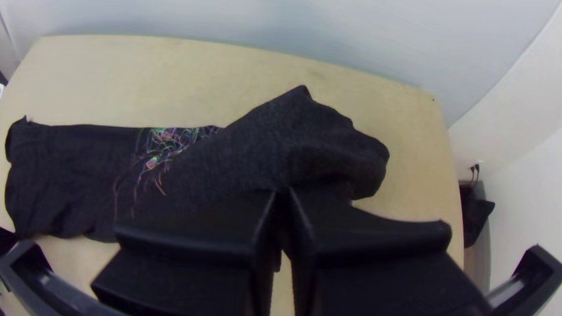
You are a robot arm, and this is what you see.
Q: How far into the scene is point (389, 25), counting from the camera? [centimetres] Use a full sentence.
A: Along the camera's viewing axis, point (389, 25) is 39.9 cm out.
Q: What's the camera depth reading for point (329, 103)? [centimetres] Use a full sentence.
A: In this image, the depth of point (329, 103) is roughly 40.0 cm.
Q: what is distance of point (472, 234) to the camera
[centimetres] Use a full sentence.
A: The image puts point (472, 234) at a depth of 111.7 cm.
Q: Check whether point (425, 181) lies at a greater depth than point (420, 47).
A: no
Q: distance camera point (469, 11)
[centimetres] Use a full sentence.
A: In camera coordinates, point (469, 11) has a depth of 30.5 cm.
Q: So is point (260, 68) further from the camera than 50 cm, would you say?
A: no
